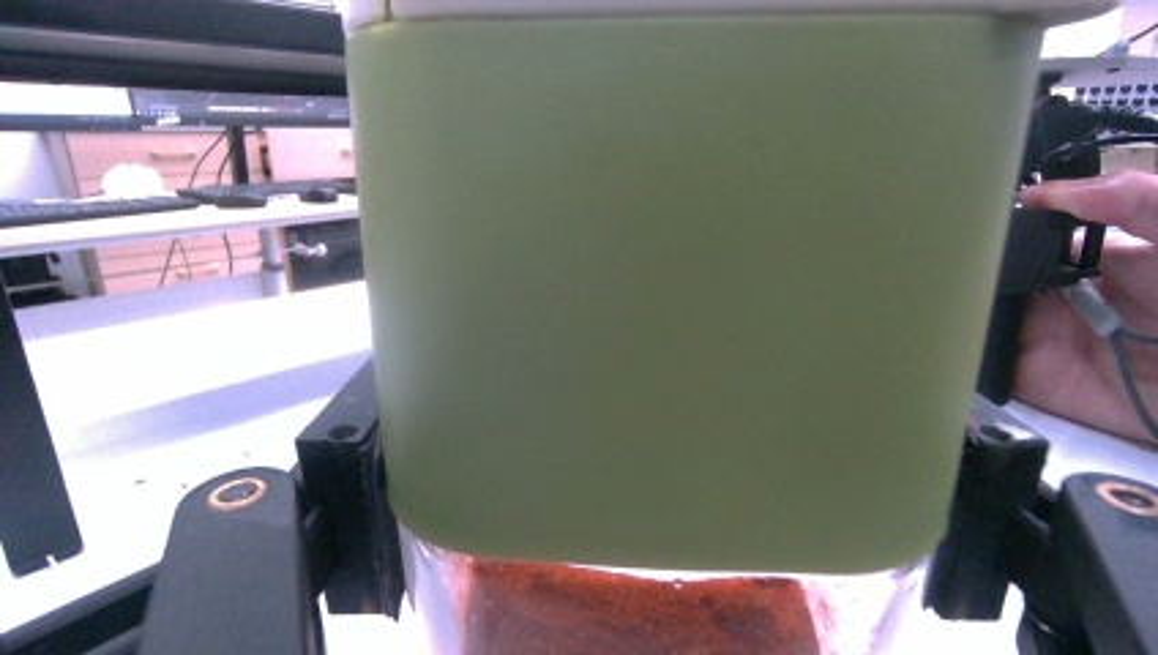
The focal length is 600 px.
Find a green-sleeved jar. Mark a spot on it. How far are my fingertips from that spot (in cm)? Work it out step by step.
Where the fingertips would meet: pixel (630, 367), depth ≈ 11.4 cm
Green-sleeved jar: pixel (684, 287), depth ≈ 4.1 cm
Ahead = object depth - fingertip depth = 4.1 - 11.4 = -7.3 cm
Right of the fingertips ≈ -0.2 cm
Down from the fingertips ≈ -1.0 cm
Total distance = sqrt(ahead^2 + right^2 + down^2) = sqrt((-7.3)^2 + (-0.2)^2 + (-1.0)^2) = 7.4 cm
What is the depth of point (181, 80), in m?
0.214
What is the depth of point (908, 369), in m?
0.042
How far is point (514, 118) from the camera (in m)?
0.039
